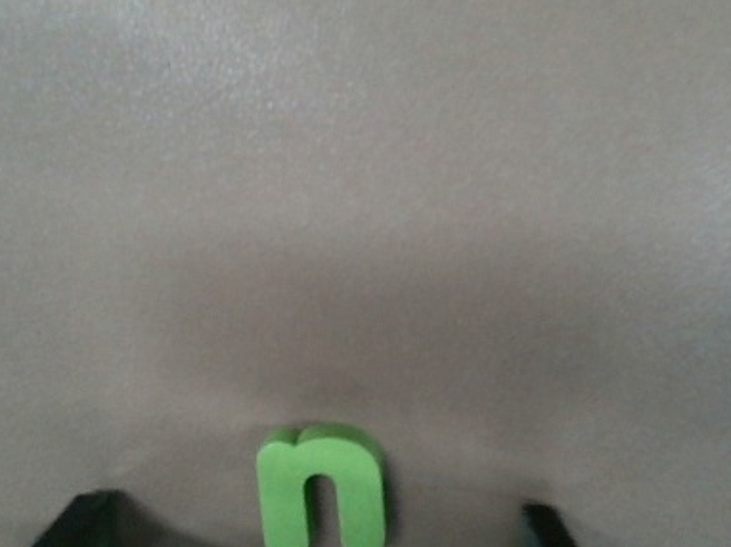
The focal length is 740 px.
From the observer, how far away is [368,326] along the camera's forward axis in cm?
14.1

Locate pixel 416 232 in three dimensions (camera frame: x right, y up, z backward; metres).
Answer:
(0.009, 0.008, -0.138)

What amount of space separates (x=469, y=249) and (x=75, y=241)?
0.245 ft

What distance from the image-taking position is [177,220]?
0.457 ft

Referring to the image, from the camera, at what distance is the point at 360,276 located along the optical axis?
13.9 centimetres

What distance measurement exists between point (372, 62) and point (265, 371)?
61 mm

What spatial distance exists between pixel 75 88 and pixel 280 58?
39 millimetres

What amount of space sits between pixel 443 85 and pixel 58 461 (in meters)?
0.104

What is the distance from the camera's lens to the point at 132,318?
14.2cm

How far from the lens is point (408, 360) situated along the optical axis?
141 millimetres

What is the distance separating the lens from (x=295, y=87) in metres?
0.135

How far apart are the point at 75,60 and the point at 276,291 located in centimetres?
5.7

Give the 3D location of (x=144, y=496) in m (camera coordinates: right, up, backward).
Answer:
(-0.044, -0.044, -0.147)

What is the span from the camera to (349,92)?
0.135 meters

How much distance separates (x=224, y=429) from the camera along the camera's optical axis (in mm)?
144

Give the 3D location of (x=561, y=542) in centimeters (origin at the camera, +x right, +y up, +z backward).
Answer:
(3.5, -4.8, -13.3)

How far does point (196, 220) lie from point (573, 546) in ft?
0.296

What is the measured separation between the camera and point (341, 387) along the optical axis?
14.2 cm
